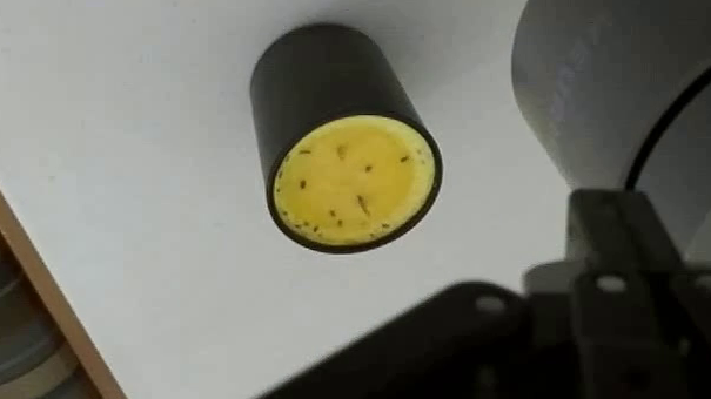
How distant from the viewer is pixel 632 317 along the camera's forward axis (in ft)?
0.378

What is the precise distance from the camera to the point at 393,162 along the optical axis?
439mm

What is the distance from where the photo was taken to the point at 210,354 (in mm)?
631

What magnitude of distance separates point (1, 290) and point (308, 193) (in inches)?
11.60

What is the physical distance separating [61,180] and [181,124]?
0.075 m

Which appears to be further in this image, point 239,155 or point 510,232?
point 510,232

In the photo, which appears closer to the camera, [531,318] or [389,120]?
[531,318]

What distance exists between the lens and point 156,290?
0.584 meters

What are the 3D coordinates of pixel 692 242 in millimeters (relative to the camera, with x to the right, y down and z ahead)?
(92, 12, 227)

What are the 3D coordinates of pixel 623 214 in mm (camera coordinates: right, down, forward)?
(48, 3, 152)

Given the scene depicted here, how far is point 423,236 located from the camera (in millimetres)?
603

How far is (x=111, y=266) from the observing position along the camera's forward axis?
56.5cm

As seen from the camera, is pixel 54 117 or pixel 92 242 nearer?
pixel 54 117

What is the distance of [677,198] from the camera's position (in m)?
0.235

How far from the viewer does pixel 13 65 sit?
469mm

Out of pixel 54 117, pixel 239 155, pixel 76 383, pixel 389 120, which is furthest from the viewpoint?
pixel 76 383

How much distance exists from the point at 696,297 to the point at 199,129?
0.421 meters

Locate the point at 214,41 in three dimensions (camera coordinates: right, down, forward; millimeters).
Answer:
(-76, -87, 482)

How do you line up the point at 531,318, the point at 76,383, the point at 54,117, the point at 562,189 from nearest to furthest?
the point at 531,318 < the point at 54,117 < the point at 562,189 < the point at 76,383

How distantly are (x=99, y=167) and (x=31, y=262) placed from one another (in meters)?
0.101

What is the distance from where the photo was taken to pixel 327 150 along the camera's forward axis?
1.397 feet

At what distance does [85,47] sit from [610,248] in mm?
389

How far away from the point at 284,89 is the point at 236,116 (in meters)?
0.071
